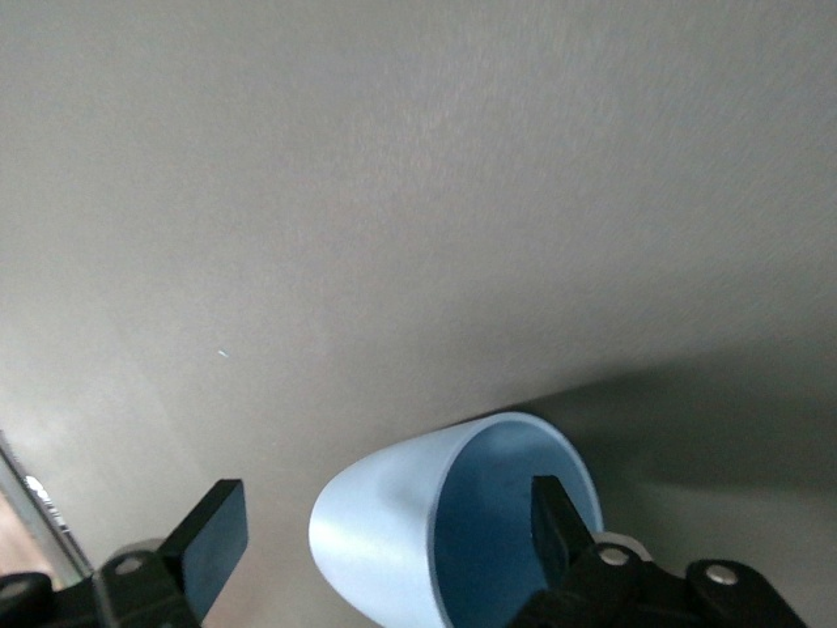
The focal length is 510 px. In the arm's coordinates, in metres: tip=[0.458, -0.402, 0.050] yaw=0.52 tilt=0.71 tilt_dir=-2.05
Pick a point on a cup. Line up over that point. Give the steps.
Cup: pixel (379, 540)
Spot straight below the gripper: (390, 511)
Offset right in the picture ≈ 0.001 m
Offset up in the picture ≈ -0.005 m
Picture right, in the arm's axes = (cos(yaw), sin(yaw)) = (cos(0.52), sin(0.52)) = (0.868, 0.497)
Picture up, in the arm's axes = (-sin(yaw), cos(yaw)) = (-0.497, 0.868)
Move = offset right × picture right + offset up × picture up = 0.001 × (0.868, 0.497) + (-0.005) × (-0.497, 0.868) = (0.003, -0.004) m
Target = tip + move = (0.458, -0.402) + (0.003, -0.004) = (0.461, -0.406) m
Distance to move = √(0.003² + (-0.004)²) = 0.005 m
Lined up already (within 0.02 m)? 0.005 < 0.02, so yes
